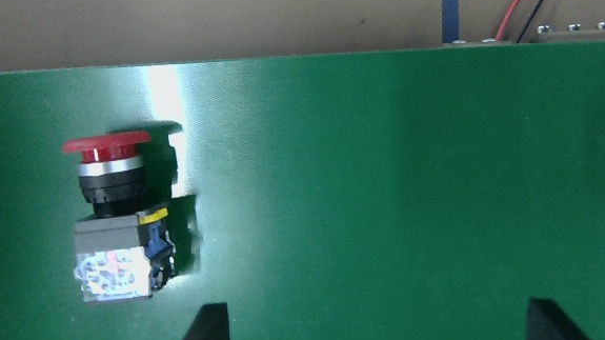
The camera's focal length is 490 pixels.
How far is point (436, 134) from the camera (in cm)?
23.7
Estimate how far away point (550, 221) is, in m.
0.233
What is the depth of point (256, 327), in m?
0.245
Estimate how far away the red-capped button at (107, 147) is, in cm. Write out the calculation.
True span ≈ 1.3 cm
Endpoints: (105, 134), (109, 160)
Span in pixels = sqrt((109 - 105)^2 + (160 - 134)^2) = 26 px
Depth = focal length * true span / span in pixels = 490 * 1.3 / 26 = 24.5 cm
